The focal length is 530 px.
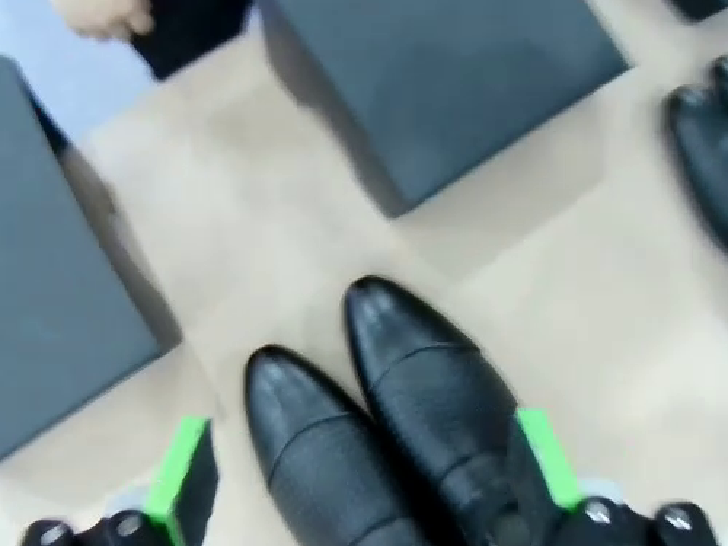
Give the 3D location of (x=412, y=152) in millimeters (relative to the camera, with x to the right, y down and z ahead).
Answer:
(30, -75, 321)

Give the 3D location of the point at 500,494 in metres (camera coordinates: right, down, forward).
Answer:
(0.072, 0.116, 0.255)

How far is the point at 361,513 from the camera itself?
27.3 cm

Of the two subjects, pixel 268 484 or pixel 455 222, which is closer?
pixel 268 484

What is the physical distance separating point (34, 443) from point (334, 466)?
0.247 metres

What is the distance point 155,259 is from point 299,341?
0.413ft

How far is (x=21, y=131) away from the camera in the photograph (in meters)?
0.287

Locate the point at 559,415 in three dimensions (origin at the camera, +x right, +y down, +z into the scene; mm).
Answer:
(141, 103, 355)

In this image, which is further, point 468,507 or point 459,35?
point 459,35

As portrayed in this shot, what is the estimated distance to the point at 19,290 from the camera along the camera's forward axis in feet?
0.943

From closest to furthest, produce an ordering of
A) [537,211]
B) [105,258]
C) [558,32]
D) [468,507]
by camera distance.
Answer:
[468,507]
[105,258]
[558,32]
[537,211]

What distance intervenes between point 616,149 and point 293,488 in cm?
35.8

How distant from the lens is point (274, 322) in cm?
36.7

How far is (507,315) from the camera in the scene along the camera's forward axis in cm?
37.0

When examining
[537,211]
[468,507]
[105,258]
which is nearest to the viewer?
[468,507]

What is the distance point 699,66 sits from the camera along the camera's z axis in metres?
0.419

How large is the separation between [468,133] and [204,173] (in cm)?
20.1

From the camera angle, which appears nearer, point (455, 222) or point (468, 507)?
point (468, 507)

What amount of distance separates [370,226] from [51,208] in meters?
0.221

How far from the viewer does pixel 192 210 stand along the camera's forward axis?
1.260 ft

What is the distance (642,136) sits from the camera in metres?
0.401

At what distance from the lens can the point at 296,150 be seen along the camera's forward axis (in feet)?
1.298

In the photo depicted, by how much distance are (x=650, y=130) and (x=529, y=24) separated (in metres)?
0.158
